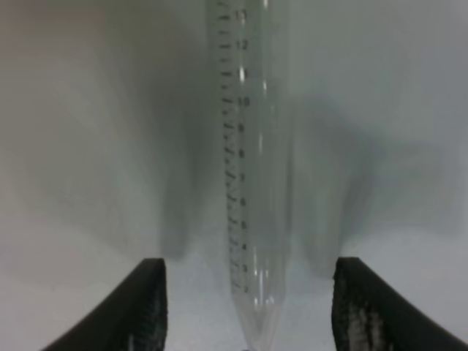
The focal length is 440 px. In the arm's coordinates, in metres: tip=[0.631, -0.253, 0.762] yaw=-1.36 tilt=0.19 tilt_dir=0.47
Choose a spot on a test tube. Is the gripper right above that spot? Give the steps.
Test tube: pixel (252, 146)
Going straight down, the gripper lands at: (244, 259)
Gap right in the image ≈ 0.002 m
Gap up in the image ≈ 0.036 m
Image right, in the arm's axes = (cos(yaw), sin(yaw)) = (cos(-1.36), sin(-1.36)) = (0.209, -0.978)
Image up, in the arm's axes = (-sin(yaw), cos(yaw)) = (0.978, 0.209)
Move = gap right · image right + gap up · image up = 0.002 · (0.209, -0.978) + 0.036 · (0.978, 0.209) = (0.036, 0.006) m
Target = tip + move = (0.631, -0.253) + (0.036, 0.006) = (0.667, -0.247) m
Distance to move = √(0.036² + 0.006²) = 0.036 m
Lined up (within 0.02 m)? 0.036 ≥ 0.02, so no
